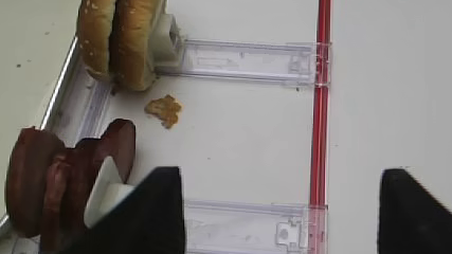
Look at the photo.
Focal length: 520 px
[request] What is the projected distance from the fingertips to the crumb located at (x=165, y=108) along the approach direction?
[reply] Roughly 24.1 centimeters.
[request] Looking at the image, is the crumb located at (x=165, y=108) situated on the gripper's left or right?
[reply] Easy: left.
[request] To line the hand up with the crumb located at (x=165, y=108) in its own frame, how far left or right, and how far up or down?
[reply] You'd move 8.3 centimeters to the left and 9.4 centimeters down.
